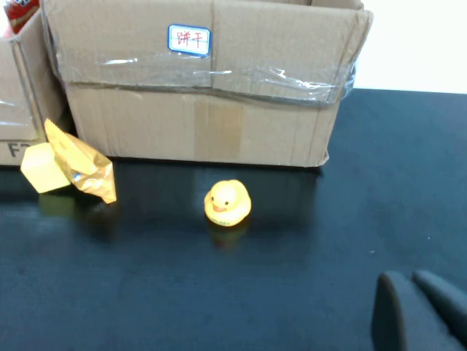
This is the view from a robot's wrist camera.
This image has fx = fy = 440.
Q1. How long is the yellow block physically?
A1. Approx. 52 mm

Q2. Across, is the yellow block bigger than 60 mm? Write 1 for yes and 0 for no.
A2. 0

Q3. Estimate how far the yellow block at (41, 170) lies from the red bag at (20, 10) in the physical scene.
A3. Approx. 191 mm

